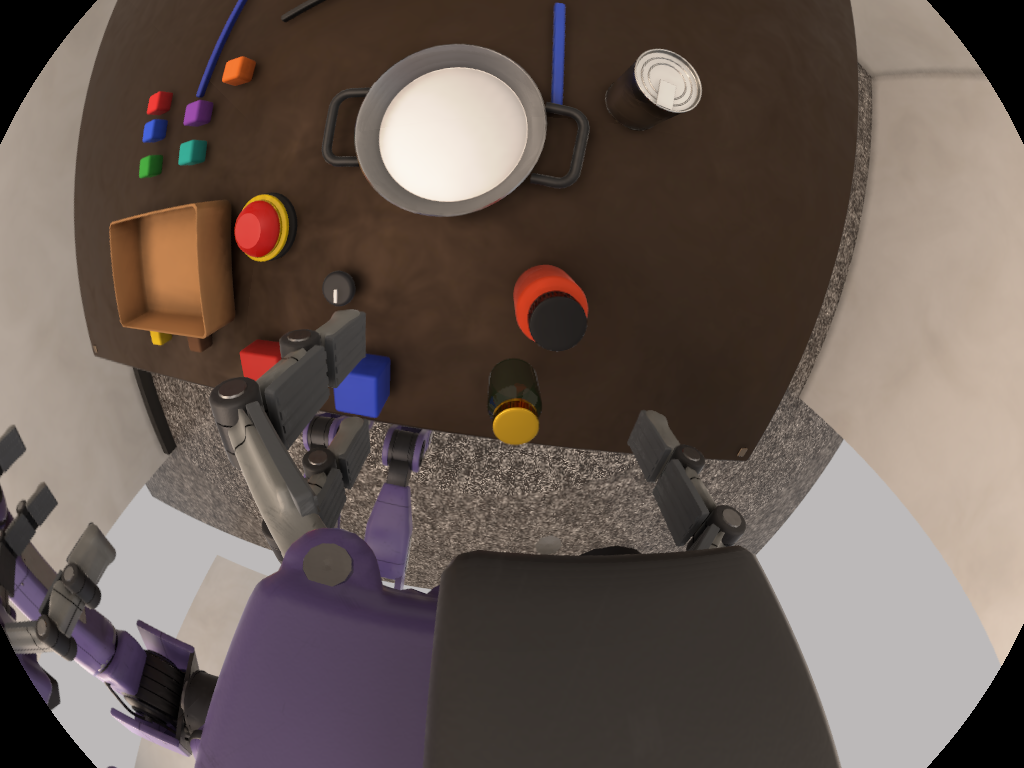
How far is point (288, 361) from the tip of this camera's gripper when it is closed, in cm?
9.5

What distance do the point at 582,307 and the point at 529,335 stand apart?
0.05m

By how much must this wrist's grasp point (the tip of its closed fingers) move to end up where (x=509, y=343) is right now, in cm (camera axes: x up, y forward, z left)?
(5.3, 19.7, -0.1)

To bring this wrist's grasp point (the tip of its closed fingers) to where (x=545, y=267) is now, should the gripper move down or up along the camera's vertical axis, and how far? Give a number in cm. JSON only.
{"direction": "up", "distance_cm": 11.6}

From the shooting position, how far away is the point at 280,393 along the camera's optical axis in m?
0.07

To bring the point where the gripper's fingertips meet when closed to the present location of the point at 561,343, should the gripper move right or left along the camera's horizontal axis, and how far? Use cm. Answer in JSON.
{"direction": "right", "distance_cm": 4.0}

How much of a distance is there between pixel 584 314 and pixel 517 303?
5.7cm

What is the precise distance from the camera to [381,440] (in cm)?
133.1

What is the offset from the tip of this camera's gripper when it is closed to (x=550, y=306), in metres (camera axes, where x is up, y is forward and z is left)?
(0.066, 0.083, -0.030)

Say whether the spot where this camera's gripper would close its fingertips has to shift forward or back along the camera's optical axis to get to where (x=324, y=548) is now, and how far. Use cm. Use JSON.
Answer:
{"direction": "back", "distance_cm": 11.3}

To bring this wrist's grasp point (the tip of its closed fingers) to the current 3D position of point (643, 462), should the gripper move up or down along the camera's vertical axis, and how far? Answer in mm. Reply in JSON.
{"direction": "down", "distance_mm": 24}

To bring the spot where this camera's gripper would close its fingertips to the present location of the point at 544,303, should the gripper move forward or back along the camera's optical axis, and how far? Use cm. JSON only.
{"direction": "forward", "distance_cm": 8.1}

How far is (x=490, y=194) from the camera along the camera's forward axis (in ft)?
0.87

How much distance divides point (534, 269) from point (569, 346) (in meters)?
0.09

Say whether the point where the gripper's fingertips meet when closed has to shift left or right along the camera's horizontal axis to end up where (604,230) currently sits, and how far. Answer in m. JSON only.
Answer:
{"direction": "right", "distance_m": 0.092}

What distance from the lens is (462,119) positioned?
23.8 centimetres

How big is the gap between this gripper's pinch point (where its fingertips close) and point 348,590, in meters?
0.12

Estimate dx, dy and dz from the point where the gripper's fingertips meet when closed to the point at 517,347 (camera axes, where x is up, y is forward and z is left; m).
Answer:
(0.049, 0.199, -0.009)

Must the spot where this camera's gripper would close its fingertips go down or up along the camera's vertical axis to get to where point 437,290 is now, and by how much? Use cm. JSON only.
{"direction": "up", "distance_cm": 10.3}

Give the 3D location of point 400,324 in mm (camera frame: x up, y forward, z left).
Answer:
(62, 336, 115)
